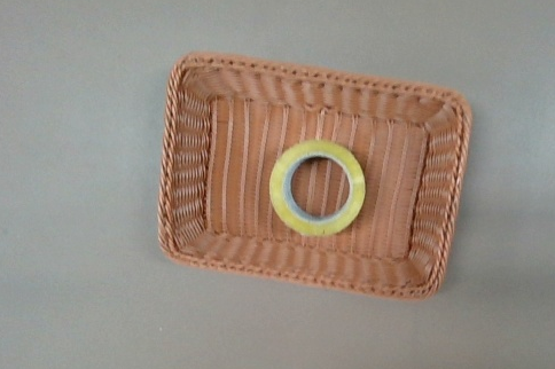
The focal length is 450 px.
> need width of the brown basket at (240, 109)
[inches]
13.5 inches
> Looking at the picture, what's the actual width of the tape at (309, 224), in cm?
11.4 centimetres
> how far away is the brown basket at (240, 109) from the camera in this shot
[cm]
55.7 centimetres
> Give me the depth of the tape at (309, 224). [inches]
20.9 inches
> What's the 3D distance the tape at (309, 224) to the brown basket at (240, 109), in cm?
17.2 centimetres
